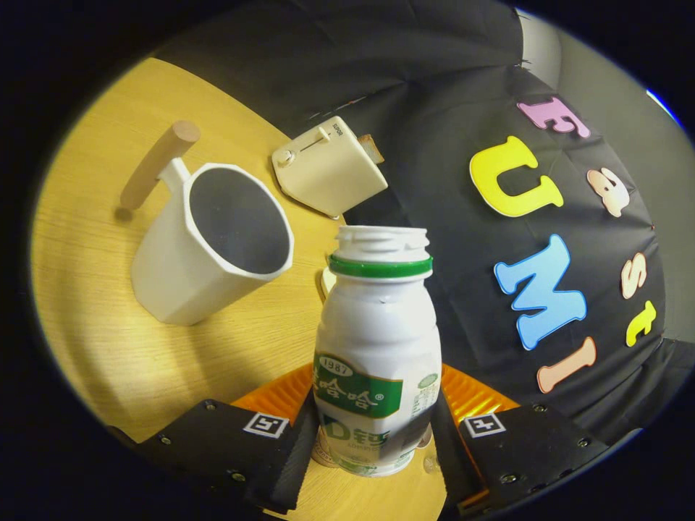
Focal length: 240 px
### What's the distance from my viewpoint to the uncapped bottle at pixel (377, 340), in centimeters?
around 8 centimeters

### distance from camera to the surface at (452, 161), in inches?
around 29 inches

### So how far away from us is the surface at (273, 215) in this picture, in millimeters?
around 171 millimeters

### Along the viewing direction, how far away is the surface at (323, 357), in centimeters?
around 9 centimeters

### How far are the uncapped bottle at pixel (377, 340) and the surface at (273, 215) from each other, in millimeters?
around 135 millimeters

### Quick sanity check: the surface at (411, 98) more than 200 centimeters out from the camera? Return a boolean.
false

